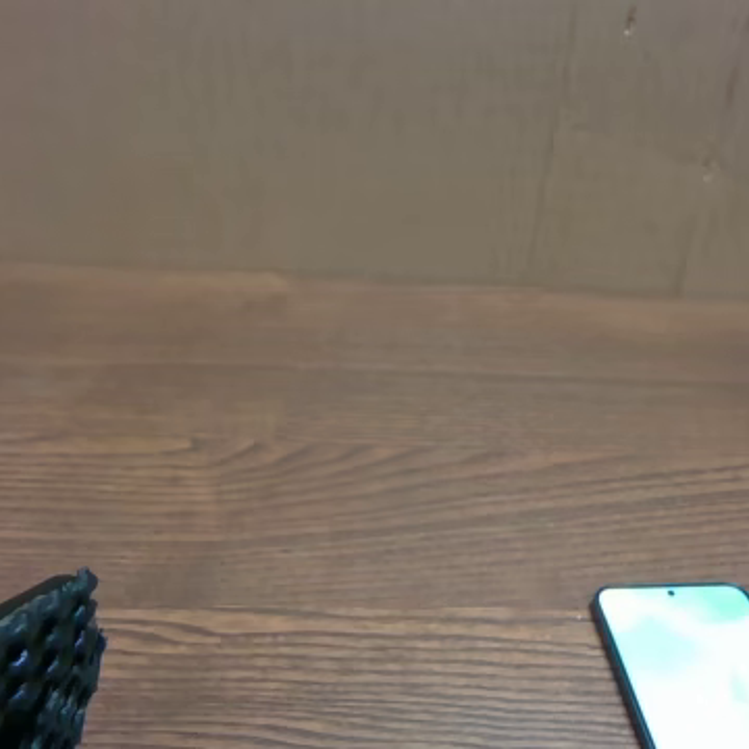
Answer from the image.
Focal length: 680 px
Only counting the approach direction, the phone is forward of the fingertip plane by 11.7 centimetres.
The alignment correction needed for the phone in the gripper's frame is 11.6 centimetres to the right and 16.1 centimetres down.
